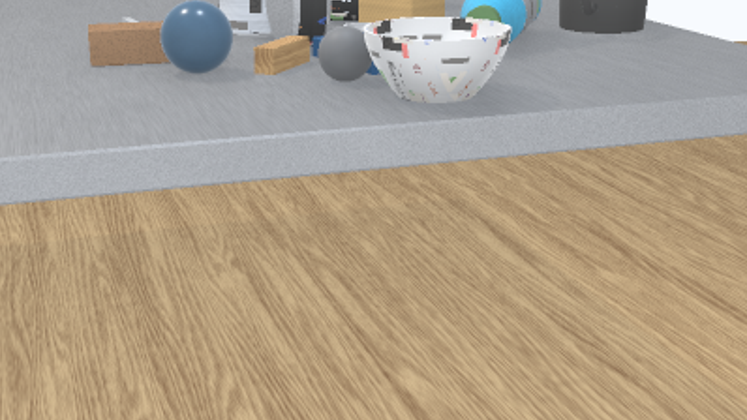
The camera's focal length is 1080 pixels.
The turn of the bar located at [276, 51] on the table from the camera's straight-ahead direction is 24°.
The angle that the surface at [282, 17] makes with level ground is 90°.
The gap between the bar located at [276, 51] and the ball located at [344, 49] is 4.3cm.
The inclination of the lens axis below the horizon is 19°.
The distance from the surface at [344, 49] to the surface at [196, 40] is 12.0cm.
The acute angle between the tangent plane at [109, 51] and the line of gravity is 0°.
